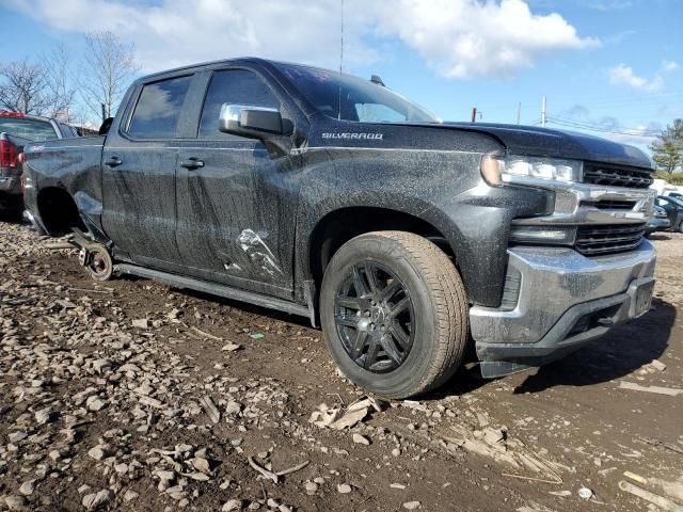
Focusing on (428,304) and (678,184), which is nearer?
(428,304)

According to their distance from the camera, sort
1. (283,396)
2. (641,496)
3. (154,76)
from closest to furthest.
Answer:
(641,496), (283,396), (154,76)

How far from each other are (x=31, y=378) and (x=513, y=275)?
244 centimetres

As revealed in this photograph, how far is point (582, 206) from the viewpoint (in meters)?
2.46

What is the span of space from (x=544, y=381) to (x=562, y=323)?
3.15 ft

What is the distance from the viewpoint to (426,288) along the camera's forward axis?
252 cm

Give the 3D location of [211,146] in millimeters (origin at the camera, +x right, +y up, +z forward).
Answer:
(-843, 712, 3545)

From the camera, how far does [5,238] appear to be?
23.0ft

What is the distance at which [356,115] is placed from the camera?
11.1 ft

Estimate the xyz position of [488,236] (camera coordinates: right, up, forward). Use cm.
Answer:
(64, 9, 238)

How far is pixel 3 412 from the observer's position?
7.90 ft

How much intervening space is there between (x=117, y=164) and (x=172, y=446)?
107 inches

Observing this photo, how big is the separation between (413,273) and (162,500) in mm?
1405

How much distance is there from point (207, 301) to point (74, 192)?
153 cm

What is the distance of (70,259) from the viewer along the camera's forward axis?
6.03 m

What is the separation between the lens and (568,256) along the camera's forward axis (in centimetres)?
245

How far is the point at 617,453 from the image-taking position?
96.8 inches

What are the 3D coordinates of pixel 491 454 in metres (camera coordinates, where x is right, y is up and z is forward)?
(0.66, -0.87, 2.38)

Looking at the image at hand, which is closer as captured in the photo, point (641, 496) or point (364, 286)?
point (641, 496)

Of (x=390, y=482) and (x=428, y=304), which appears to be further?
(x=428, y=304)

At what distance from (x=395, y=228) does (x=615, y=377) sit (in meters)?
1.73

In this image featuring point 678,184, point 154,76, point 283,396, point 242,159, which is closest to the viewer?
point 283,396

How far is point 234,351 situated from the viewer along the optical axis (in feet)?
11.4
